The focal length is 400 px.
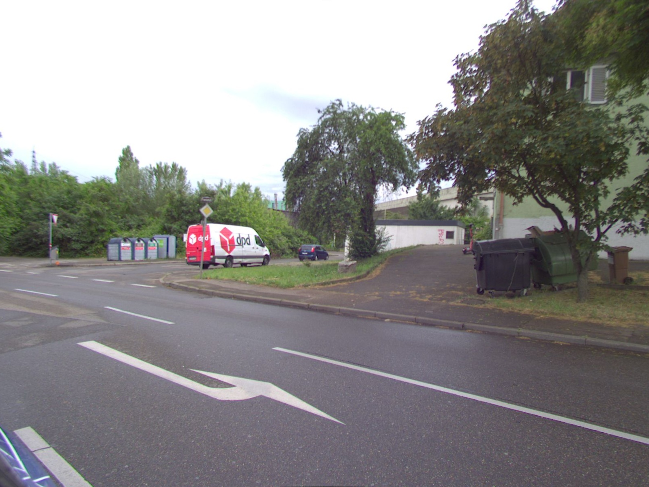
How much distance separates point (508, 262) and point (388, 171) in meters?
9.59

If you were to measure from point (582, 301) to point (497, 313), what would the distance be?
2108 millimetres

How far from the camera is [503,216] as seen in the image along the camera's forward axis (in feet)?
51.3

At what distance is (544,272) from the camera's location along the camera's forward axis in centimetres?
1016

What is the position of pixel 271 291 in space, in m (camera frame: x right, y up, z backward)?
(-1.61, -1.45, -12.50)

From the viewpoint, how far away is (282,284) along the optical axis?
1320cm

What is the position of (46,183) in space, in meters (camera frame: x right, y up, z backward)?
(-28.84, 6.06, -42.33)

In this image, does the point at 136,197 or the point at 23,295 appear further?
the point at 136,197

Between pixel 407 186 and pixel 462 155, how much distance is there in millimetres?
11544

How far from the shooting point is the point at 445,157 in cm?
818

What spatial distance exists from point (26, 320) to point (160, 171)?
122ft

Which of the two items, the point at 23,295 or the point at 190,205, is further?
the point at 190,205

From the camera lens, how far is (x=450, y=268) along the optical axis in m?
14.3

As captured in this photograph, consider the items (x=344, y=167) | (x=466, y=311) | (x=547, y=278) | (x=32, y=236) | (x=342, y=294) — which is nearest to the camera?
(x=466, y=311)

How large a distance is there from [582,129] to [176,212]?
119ft

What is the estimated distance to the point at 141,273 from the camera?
22498 mm

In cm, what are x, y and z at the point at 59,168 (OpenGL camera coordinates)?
(-2970, 814, -4574)

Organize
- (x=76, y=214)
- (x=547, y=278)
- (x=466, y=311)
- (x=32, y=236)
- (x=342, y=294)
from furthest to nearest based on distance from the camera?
1. (x=76, y=214)
2. (x=32, y=236)
3. (x=342, y=294)
4. (x=547, y=278)
5. (x=466, y=311)

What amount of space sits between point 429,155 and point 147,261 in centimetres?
2733

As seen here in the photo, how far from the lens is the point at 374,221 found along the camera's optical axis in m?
18.8

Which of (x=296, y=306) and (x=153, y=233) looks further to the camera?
(x=153, y=233)

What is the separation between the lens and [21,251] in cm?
3802

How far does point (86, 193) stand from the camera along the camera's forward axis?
39383 mm
